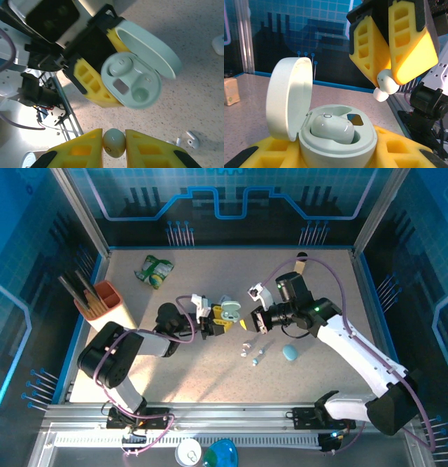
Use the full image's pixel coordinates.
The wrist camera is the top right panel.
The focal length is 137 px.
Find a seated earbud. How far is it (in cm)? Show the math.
Position in the image: (332, 129)
Endpoints: (312, 122), (354, 133)
Apparent size = √((354 − 312)² + (133 − 122)²) = 43 px
True size ≈ 2.0 cm
Distance from the camera = focal length × true size / apparent size = 137 × 2.0 / 43 = 6.4 cm
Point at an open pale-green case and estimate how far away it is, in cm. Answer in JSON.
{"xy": [336, 150], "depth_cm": 5.3}
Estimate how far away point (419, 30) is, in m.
0.090
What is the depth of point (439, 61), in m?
0.362
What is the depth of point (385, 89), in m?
0.103
